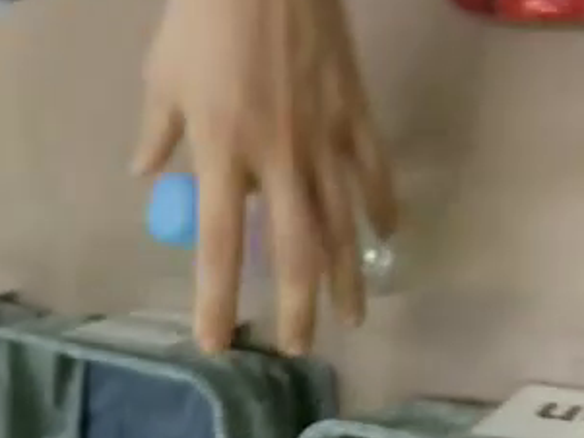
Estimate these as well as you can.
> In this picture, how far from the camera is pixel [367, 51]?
18.2 inches
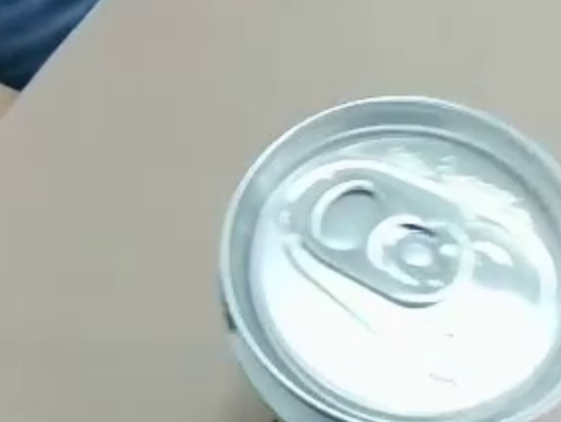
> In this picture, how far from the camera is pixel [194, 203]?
9.9 inches
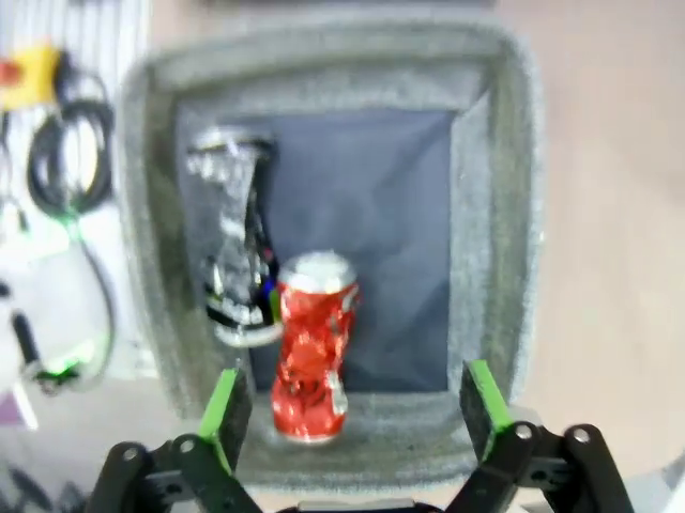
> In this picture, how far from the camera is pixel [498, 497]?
2.7 inches
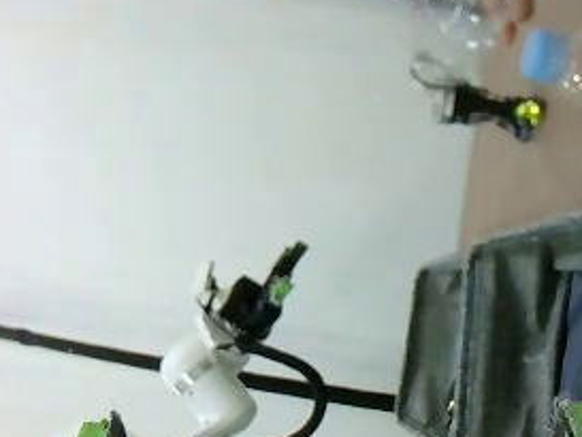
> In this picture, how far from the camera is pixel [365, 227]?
62.8 inches
